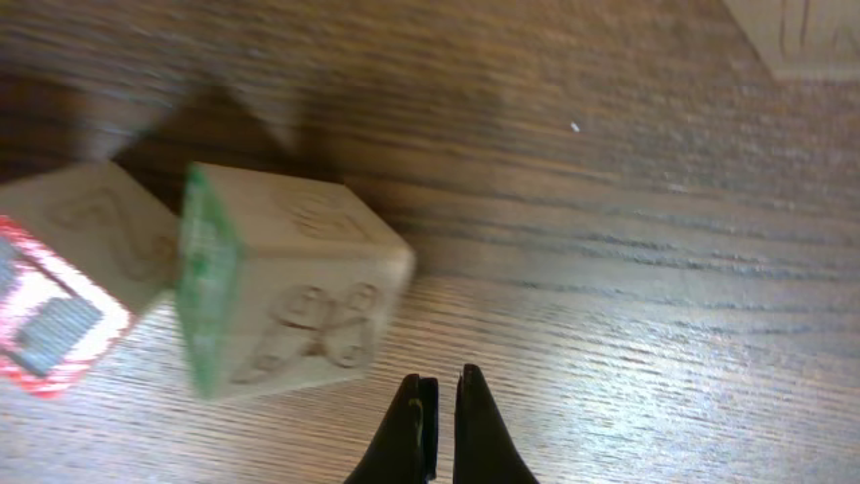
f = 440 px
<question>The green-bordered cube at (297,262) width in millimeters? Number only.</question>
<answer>39</answer>
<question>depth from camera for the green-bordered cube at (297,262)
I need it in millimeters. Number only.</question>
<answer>66</answer>
